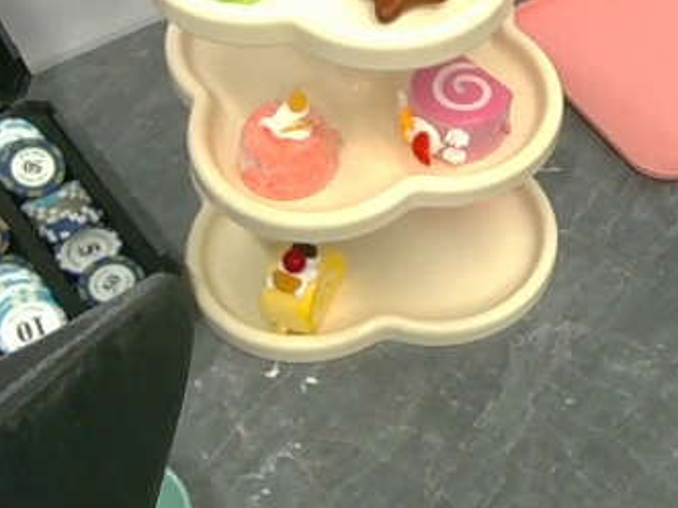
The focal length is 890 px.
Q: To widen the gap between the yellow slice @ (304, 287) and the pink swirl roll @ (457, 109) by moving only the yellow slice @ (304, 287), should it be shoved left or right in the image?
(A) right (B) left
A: B
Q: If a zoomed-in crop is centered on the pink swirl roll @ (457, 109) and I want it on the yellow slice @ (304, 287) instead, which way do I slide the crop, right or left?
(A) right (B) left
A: B
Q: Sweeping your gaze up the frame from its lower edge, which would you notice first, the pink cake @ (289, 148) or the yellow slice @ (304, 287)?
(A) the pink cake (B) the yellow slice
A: B
